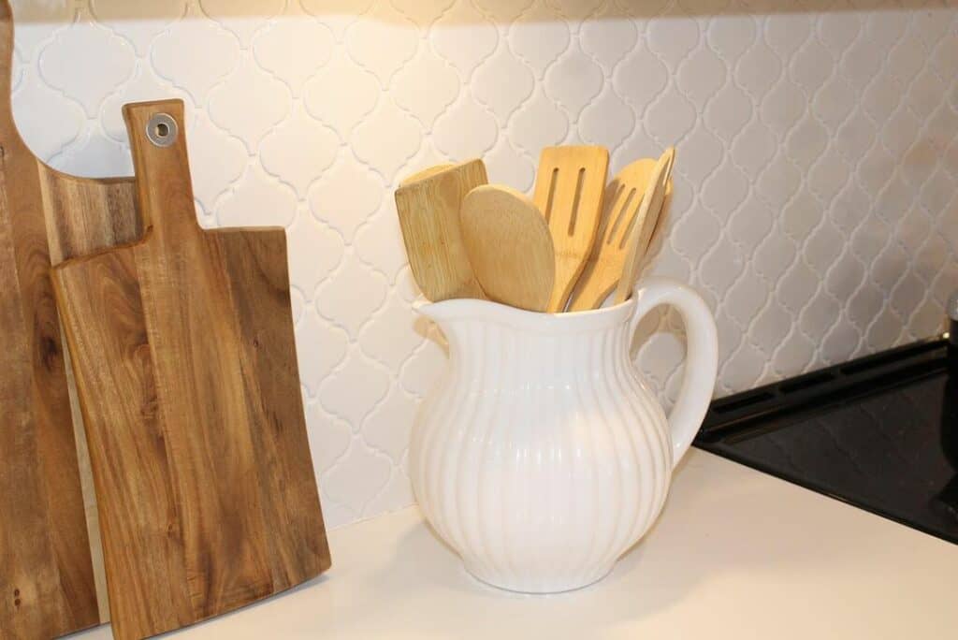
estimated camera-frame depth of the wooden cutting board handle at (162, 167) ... 105 centimeters.
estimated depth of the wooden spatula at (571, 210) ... 115 centimeters.
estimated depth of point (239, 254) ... 110 centimeters.
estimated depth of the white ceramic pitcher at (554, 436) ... 108 centimeters.
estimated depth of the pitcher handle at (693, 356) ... 120 centimeters.
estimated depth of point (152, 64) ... 111 centimeters.
